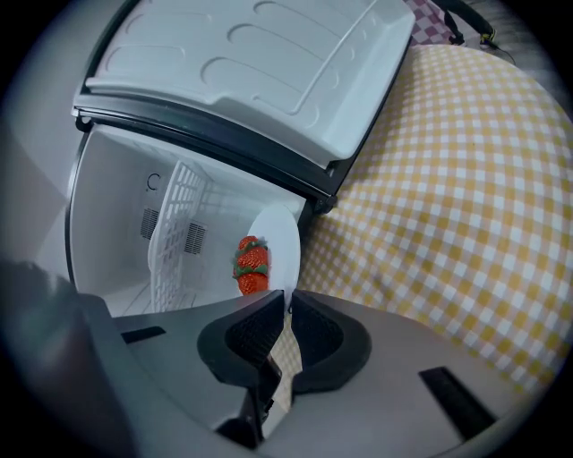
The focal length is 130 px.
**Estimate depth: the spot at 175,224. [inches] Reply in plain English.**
The depth is 9.7 inches.

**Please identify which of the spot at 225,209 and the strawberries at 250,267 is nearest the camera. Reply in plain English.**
The strawberries at 250,267 is nearer.

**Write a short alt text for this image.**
A gripper reaches toward an open white cooler beside a yellow and white checkered cloth.

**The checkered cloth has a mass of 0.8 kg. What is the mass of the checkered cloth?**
0.8 kg

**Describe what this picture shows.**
A gripper with dark fingertips is held over an open white cooler containing strawberries, a white plate-like object and a white slatted divider, with a yellow and white checkered cloth to the right.

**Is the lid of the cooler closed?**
No, it's open.

